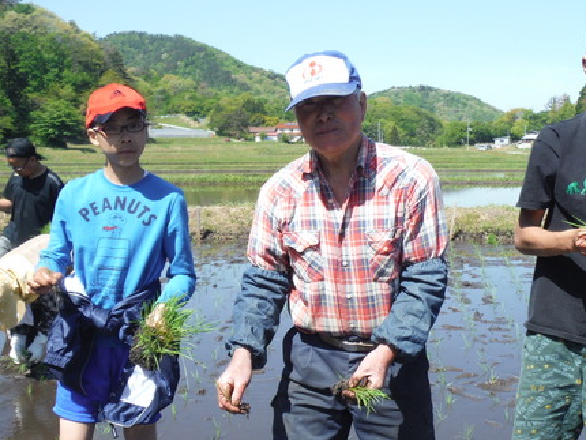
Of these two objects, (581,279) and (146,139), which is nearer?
(581,279)

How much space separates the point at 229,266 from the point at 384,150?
796 cm

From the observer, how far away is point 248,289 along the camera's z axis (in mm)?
2610

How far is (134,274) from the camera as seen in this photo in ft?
10.0

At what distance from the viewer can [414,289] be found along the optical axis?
239 centimetres

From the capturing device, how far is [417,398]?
251 centimetres

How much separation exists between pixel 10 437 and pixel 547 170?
3625 mm

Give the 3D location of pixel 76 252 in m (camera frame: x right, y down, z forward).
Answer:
(-0.93, 0.15, 3.08)

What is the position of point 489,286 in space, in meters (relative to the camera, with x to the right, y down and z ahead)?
(2.50, 0.84, 8.65)

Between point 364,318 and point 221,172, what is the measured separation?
3152 cm

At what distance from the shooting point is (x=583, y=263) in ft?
8.22

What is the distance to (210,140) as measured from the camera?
76.9m

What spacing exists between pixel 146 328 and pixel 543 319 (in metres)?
1.57

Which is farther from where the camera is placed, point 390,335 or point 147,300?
point 147,300

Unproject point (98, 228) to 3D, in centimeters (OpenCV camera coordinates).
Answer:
(-83, 4, 305)

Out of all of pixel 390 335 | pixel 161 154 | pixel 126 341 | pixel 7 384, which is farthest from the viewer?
pixel 161 154

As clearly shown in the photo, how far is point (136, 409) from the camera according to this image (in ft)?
9.72

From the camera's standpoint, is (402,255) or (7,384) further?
(7,384)

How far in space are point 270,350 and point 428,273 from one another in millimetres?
4051

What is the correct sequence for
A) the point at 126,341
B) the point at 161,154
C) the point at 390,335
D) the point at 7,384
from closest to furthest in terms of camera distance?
1. the point at 390,335
2. the point at 126,341
3. the point at 7,384
4. the point at 161,154

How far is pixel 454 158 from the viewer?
4732 cm

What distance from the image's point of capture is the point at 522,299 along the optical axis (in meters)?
7.95

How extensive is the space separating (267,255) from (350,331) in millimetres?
426
